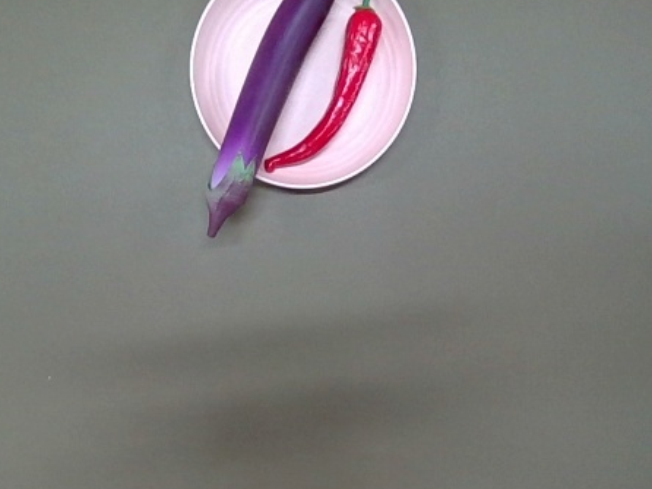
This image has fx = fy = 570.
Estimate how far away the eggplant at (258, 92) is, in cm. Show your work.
Real size ≈ 3.8 cm
Opposite edges: (243, 86), (284, 104)
Size in the image = √((284 - 243)² + (104 - 86)²) = 45 px
Distance = focal length · real size / size in the image = 570 · 3.8 / 45 = 48.1 cm
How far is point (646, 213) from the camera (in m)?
0.536
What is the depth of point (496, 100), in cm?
51.9
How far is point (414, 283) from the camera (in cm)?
54.8
